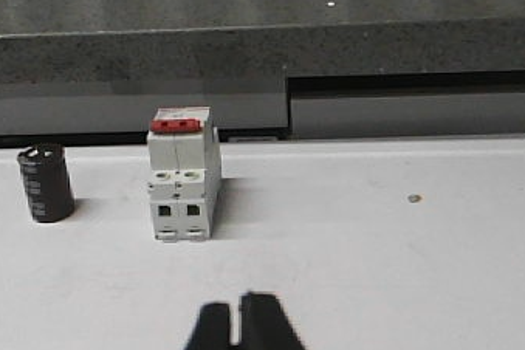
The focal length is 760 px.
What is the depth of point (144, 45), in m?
0.553
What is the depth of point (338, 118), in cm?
58.5
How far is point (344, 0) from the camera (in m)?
0.583
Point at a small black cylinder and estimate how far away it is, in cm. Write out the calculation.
Position in the image: (41, 163)
Edge pixels: (38, 144), (54, 220)
Apparent span = sqrt((54 - 38)^2 + (220 - 144)^2) = 78 px
Real span ≈ 5.1 cm
Distance = focal length * real span / apparent span = 760 * 5.1 / 78 = 49.7 cm
